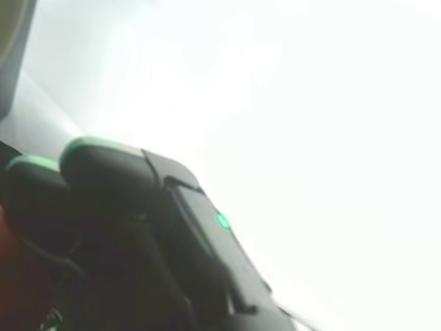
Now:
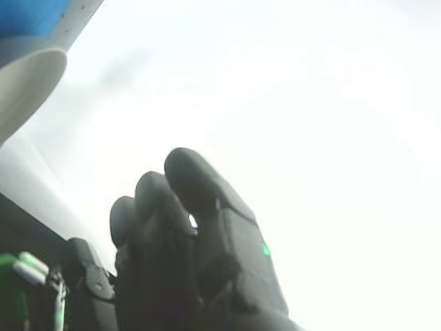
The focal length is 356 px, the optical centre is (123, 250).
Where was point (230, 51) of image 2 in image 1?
out of view
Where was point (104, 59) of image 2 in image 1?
out of view
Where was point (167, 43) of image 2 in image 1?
out of view
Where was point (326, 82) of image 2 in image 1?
out of view
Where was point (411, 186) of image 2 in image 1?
out of view
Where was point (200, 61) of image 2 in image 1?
out of view
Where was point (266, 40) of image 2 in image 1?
out of view
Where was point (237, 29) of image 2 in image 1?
out of view
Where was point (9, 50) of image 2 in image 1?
out of view
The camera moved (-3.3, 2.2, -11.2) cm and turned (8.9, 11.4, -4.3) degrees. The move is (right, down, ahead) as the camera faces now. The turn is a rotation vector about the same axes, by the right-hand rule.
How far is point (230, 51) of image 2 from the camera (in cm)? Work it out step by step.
Match in image 1: out of view, so can't triangulate
Estimated depth ≈ 37.2 cm
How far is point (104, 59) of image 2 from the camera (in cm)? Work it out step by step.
Match in image 1: out of view, so can't triangulate
Estimated depth ≈ 41.8 cm
